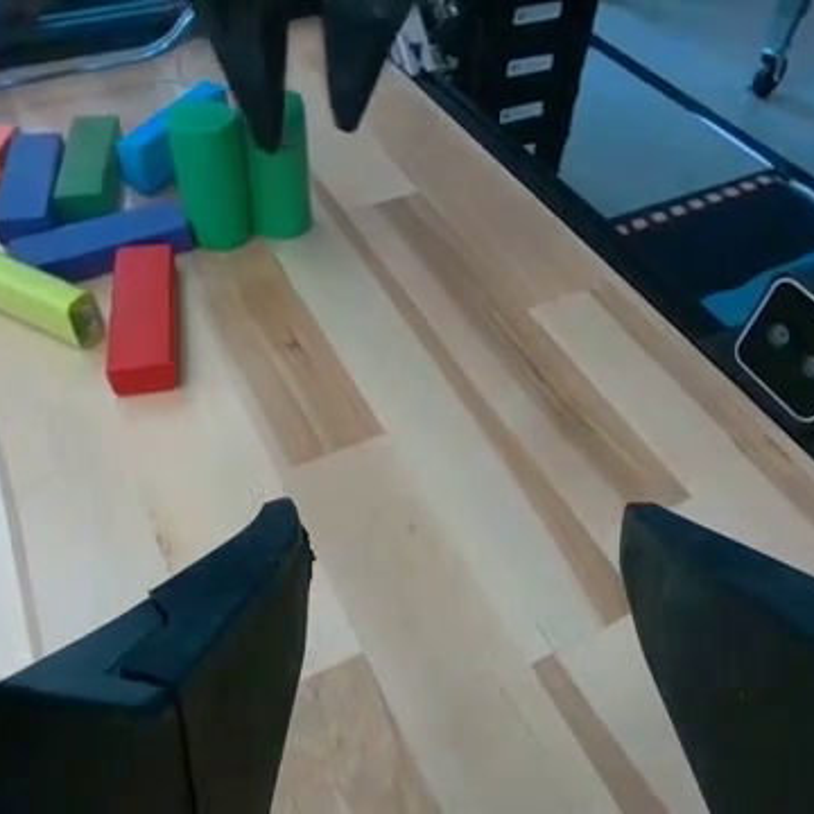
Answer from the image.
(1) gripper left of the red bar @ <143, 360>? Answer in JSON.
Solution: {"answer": false}
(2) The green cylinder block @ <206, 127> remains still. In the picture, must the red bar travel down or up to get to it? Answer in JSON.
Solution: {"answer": "up"}
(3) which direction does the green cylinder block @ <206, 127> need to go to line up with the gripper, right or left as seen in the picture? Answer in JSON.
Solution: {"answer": "right"}
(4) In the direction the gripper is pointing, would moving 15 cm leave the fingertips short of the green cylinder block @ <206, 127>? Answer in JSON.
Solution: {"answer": true}
